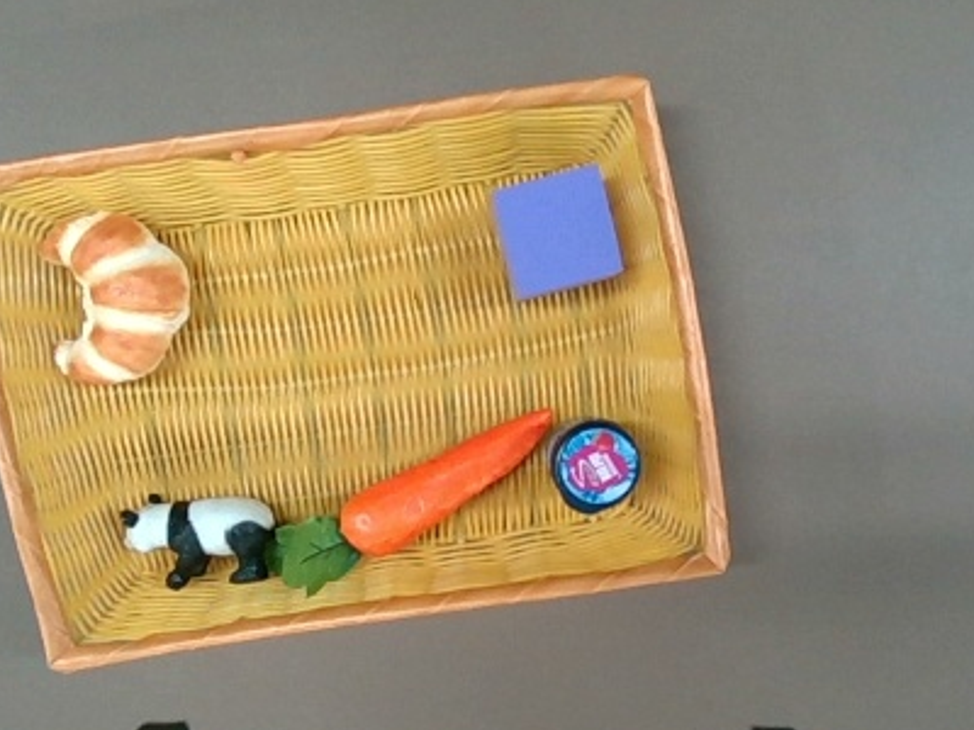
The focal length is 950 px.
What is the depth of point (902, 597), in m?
0.611
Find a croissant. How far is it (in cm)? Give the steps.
Location: (135, 281)
Opposite edges: (109, 214), (129, 380)
Span in the image = sqrt((129 - 109)**2 + (380 - 214)**2) = 167 px
True span ~ 9.6 cm
Depth = focal length * true span / span in the image = 950 * 9.6 / 167 = 54.6 cm
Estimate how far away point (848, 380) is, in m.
0.599
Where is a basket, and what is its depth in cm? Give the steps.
Location: (356, 337)
Opposite edges: (300, 124), (373, 618)
Span in the image = sqrt((373 - 300)**2 + (618 - 124)**2) = 499 px
True span ~ 27.8 cm
Depth = focal length * true span / span in the image = 950 * 27.8 / 499 = 52.9 cm
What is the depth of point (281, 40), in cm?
57.2
